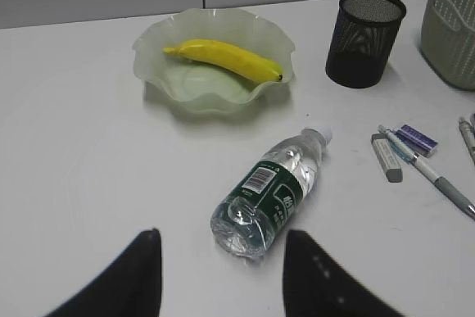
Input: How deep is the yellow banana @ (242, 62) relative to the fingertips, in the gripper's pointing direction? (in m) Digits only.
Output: 0.437
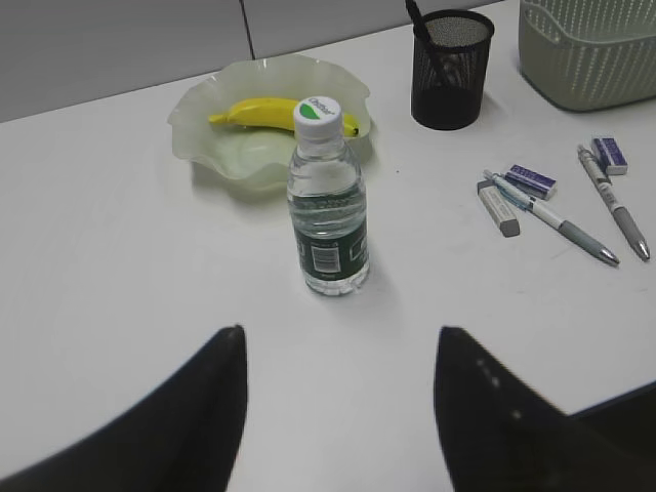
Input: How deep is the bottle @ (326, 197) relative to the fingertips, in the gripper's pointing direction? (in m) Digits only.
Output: 0.224
